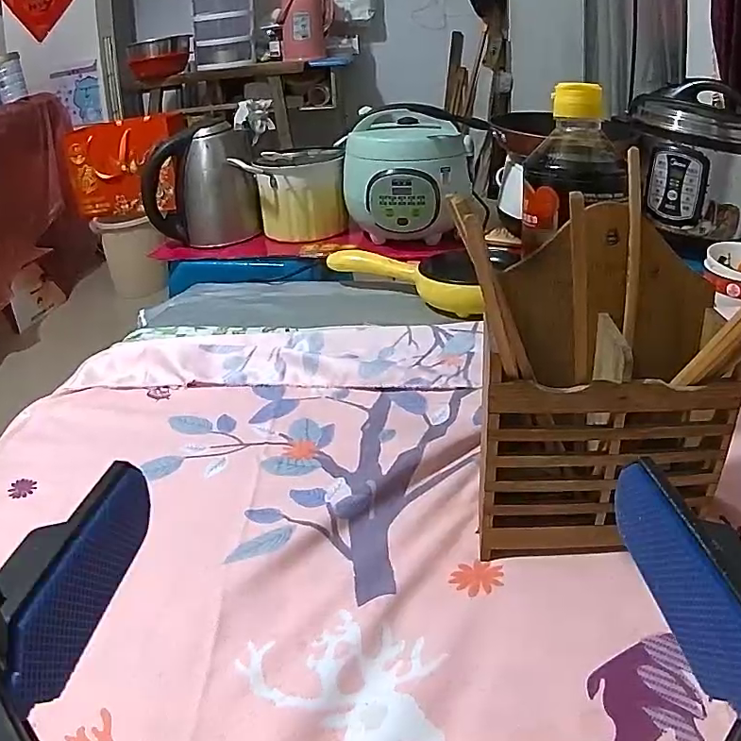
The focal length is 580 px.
If the slatted wooden utensil holder at (547, 479) were pushed to the left in the image, would it end up nearer the photo's centre? Answer: yes
Of the left or right border of the picture, which does the slatted wooden utensil holder at (547, 479) sit nearer to? Answer: right
